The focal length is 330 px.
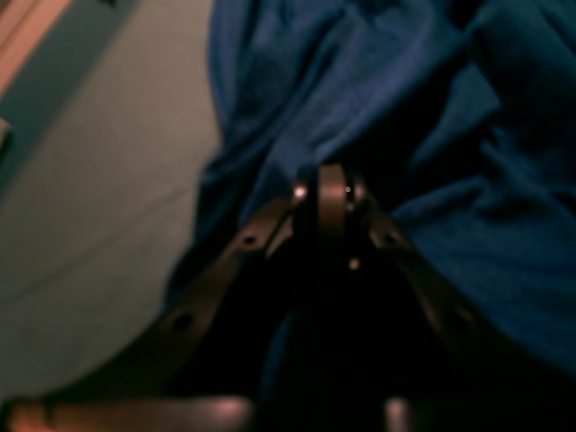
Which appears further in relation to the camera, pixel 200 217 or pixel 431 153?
pixel 200 217

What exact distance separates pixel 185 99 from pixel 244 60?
5.0cm

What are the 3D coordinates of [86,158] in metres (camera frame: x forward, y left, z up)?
(0.254, 0.143, 0.042)

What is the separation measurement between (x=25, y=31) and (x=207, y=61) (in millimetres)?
226

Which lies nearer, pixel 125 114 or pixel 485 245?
pixel 485 245

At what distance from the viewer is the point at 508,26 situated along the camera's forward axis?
5.84 inches

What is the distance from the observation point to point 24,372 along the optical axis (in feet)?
0.72

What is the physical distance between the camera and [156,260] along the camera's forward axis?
0.20 m

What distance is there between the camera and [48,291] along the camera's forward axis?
9.12 inches

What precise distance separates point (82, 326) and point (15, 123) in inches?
7.72

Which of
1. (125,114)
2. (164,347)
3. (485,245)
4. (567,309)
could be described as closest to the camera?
(164,347)

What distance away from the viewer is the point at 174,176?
0.22 m

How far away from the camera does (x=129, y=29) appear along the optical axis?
0.917 feet

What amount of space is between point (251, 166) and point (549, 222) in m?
0.15

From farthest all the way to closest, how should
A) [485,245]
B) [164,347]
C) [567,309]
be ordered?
[485,245] → [567,309] → [164,347]

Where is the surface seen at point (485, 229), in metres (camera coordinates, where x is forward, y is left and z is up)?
(0.143, -0.093, -0.006)

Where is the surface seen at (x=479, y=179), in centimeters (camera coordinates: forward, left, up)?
(14.6, -9.2, 1.8)

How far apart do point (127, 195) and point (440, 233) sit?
19.5 centimetres

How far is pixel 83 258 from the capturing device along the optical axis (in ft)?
0.75

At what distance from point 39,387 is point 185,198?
14.3cm

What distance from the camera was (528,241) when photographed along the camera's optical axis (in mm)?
134

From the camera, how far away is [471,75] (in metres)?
0.15

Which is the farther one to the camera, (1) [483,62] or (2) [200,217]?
(2) [200,217]
